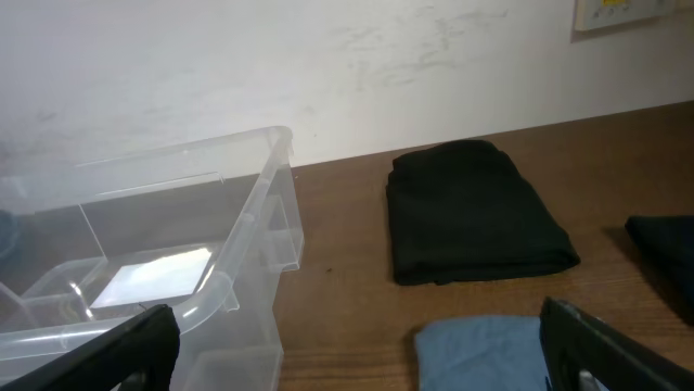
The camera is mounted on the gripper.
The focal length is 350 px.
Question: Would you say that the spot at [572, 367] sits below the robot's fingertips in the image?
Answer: Yes.

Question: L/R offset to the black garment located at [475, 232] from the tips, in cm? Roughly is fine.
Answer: Right: 13 centimeters.

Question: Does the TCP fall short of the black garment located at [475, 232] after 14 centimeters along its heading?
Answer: Yes.

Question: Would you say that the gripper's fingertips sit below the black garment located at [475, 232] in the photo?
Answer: Yes.

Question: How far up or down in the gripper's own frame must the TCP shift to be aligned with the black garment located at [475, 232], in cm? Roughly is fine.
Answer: Down: 11 centimeters.

